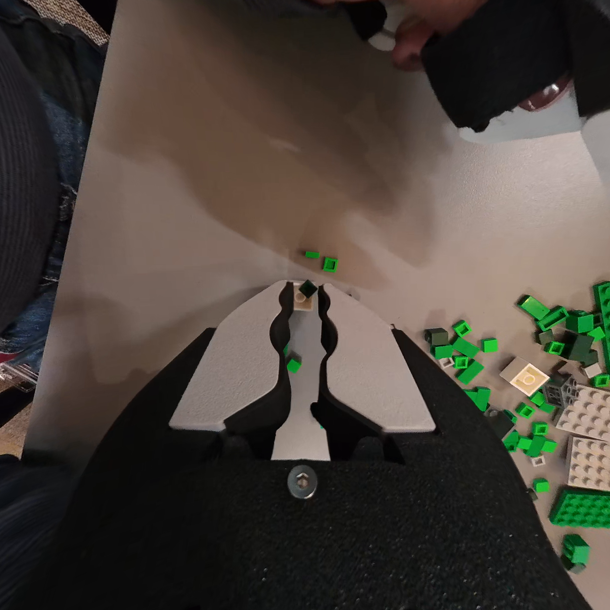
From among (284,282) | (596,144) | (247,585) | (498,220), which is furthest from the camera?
(498,220)

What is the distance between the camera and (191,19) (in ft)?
0.419

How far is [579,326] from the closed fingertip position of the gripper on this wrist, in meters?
0.158

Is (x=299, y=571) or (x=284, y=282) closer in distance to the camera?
(x=299, y=571)

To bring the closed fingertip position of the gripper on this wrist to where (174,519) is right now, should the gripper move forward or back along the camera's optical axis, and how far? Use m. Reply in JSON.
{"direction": "back", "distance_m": 0.099}

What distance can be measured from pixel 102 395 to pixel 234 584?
20.1 centimetres

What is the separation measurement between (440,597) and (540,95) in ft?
0.348

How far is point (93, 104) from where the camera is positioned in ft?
0.784

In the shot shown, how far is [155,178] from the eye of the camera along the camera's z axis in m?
0.147

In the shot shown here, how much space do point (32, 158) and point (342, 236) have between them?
0.242 metres

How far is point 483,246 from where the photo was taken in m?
0.147

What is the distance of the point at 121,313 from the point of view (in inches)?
6.62

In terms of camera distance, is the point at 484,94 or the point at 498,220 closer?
the point at 484,94

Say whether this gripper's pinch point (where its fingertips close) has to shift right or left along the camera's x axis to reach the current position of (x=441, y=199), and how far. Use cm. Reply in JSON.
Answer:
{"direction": "right", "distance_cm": 7.6}

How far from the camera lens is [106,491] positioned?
51 millimetres

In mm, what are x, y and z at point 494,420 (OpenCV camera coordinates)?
(123, 75, 167)

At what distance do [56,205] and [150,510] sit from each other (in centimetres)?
28.2

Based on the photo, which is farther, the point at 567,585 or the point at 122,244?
the point at 122,244

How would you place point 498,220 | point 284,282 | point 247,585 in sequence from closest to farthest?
point 247,585 < point 284,282 < point 498,220

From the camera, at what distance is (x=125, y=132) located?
14.2 centimetres

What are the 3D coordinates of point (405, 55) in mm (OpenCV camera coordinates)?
(35, -87, 89)

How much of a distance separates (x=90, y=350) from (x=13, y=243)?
0.112 metres

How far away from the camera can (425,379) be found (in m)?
0.075

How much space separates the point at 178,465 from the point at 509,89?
11.5 cm

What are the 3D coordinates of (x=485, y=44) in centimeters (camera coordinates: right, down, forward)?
(4.0, -5.8, 5.7)

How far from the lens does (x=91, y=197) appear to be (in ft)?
0.496

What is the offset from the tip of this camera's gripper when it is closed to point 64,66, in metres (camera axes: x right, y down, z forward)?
(-0.216, -0.205, 0.087)
